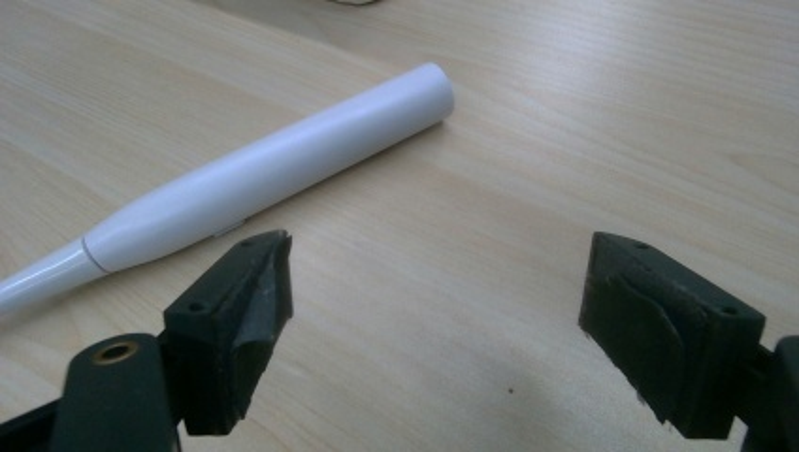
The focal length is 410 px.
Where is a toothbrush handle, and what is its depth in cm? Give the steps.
Pixel: (274, 174)
Opposite edges: (94, 257), (447, 81)
Size in pixels = sqrt((447 - 94)^2 + (257 - 81)^2) = 394 px
Physical size: about 15.2 cm
Distance from the camera = focal length * physical size / size in pixels = 410 * 15.2 / 394 = 15.8 cm
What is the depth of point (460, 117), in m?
0.196
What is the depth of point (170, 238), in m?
0.150
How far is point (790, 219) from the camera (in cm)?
16.2
